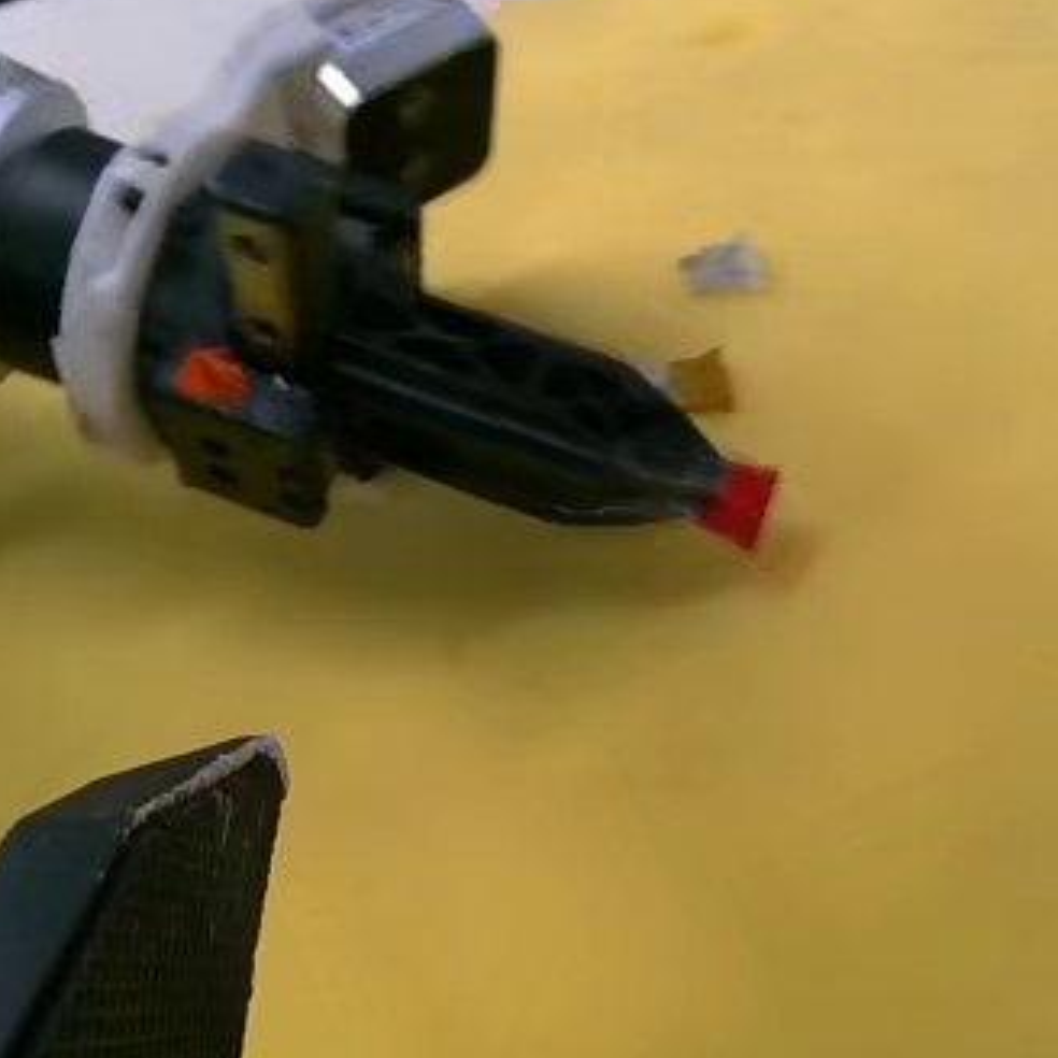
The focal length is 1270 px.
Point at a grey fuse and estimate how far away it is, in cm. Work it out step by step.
Pixel: (720, 269)
Endpoints: (684, 280), (758, 259)
Size in the image = √((758 - 684)² + (280 - 259)²) = 77 px
True size ≈ 2.0 cm
Depth = focal length × true size / size in the image = 1270 × 2.0 / 77 = 33.0 cm
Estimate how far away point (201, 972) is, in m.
0.08
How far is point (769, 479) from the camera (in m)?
0.24
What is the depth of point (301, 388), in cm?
22.1
